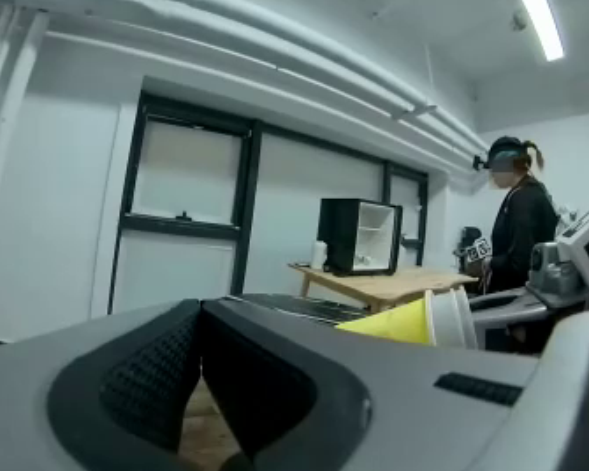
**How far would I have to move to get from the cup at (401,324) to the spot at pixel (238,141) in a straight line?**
The straight-line distance between the cup at (401,324) and the spot at pixel (238,141) is 1.90 m.

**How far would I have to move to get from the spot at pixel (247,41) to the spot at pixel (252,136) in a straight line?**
The straight-line distance between the spot at pixel (247,41) and the spot at pixel (252,136) is 0.77 m.

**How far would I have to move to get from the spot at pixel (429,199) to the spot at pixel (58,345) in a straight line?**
The straight-line distance between the spot at pixel (429,199) and the spot at pixel (58,345) is 3.82 m.

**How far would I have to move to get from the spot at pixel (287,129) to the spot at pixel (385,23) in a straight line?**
The straight-line distance between the spot at pixel (287,129) and the spot at pixel (385,23) is 1.76 m.

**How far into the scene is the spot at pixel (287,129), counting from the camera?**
The spot at pixel (287,129) is at a depth of 2.08 m.

